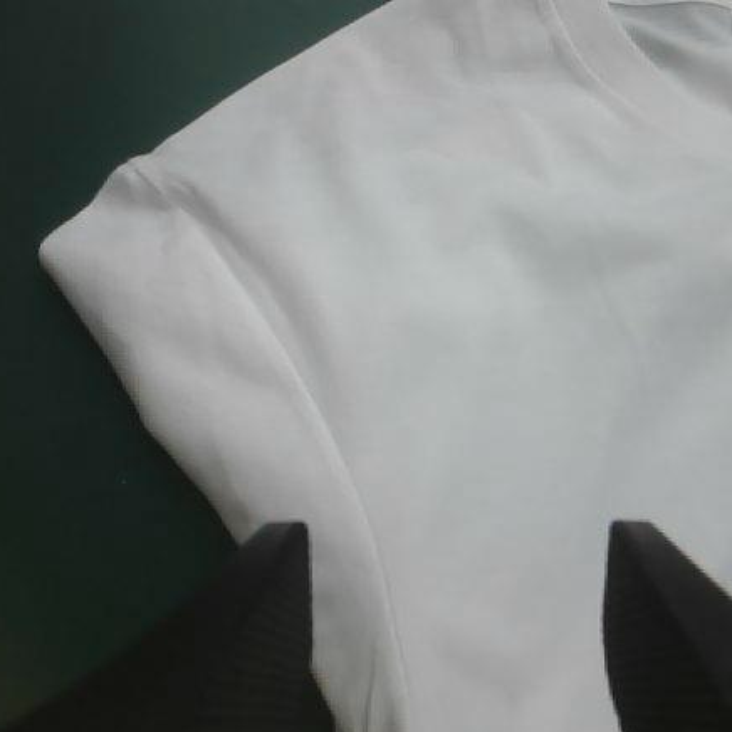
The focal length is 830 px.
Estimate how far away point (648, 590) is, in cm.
9.7
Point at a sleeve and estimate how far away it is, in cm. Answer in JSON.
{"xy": [145, 272], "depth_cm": 25.2}
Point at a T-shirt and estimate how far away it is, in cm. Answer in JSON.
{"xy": [506, 277], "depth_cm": 28.2}
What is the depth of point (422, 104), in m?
0.296
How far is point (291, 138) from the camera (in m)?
0.281
